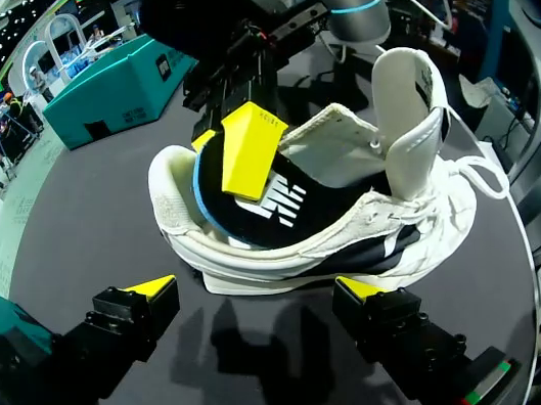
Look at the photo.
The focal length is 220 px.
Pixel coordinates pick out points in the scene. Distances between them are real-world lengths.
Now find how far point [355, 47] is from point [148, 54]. About 0.603 m.
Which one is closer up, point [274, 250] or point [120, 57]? Point [274, 250].
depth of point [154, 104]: About 0.332 m.
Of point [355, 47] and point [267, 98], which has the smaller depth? Point [267, 98].
